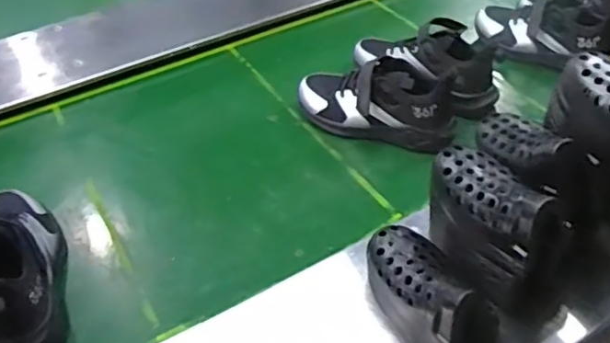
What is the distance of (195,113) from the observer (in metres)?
0.987

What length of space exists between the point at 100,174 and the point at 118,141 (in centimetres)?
7.3

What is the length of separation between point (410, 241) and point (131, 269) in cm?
35.3

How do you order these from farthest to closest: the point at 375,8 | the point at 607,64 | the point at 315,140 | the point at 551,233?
1. the point at 375,8
2. the point at 315,140
3. the point at 607,64
4. the point at 551,233

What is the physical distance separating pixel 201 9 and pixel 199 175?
2.028 ft

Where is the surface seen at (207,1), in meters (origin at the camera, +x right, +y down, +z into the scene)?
(-0.225, -0.393, 1.358)

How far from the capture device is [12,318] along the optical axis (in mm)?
613

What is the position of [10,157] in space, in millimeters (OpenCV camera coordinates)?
(-457, -22, 919)

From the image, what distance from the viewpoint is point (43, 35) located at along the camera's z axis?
117.6 cm

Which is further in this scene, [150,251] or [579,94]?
[150,251]

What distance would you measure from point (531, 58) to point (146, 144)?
26.68 inches

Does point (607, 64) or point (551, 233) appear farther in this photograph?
point (607, 64)

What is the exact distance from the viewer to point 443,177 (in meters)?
0.603

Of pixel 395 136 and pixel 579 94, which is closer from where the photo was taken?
pixel 579 94

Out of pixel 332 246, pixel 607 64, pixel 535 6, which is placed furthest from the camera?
pixel 535 6

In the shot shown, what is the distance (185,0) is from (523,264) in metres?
1.041

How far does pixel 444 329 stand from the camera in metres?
0.547

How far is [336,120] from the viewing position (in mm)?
908

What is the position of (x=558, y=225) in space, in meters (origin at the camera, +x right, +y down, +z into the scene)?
(0.235, 0.050, 0.547)

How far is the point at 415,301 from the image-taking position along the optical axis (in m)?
0.571

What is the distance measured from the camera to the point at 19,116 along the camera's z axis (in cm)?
99.0

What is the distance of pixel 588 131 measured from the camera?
65.2 cm

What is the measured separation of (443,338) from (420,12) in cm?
87.3
